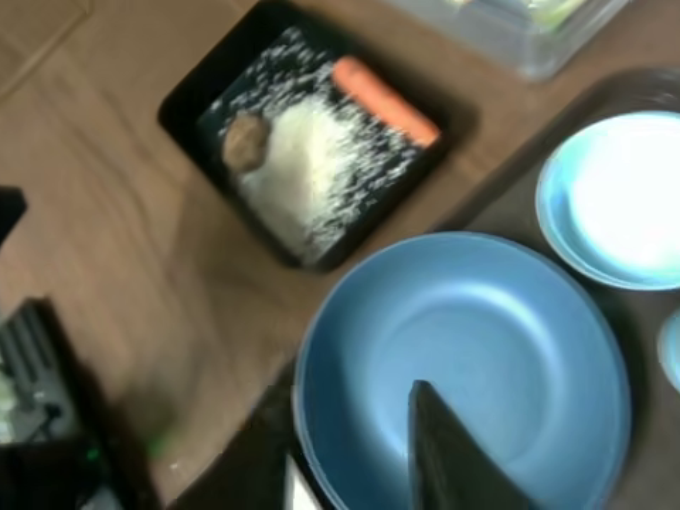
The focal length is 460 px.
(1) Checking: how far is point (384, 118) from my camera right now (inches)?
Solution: 16.1 in.
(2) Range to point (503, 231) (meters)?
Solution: 0.351 m.
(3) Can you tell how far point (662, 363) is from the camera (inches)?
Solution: 11.3 in.
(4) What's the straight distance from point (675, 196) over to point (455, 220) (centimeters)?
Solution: 15.1 cm.
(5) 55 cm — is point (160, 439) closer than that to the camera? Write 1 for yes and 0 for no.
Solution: 1
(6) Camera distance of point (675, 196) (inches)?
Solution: 12.1 in.
